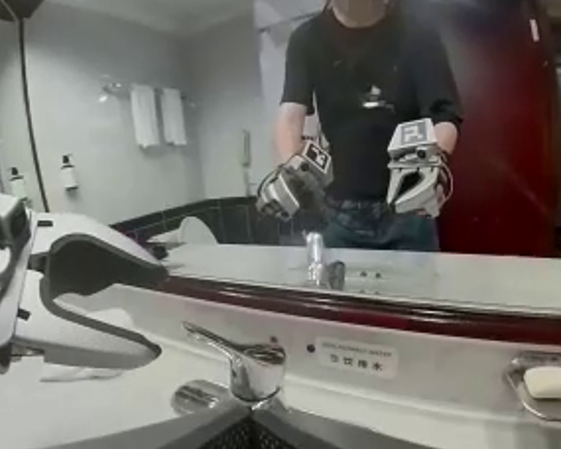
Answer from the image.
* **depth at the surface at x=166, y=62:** 1.7 m
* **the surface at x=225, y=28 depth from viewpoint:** 1.7 m
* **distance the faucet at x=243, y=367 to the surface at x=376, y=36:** 0.9 m
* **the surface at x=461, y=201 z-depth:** 1.3 m
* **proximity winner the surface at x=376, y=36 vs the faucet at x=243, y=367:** The faucet at x=243, y=367
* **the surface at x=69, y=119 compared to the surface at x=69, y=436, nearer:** The surface at x=69, y=436
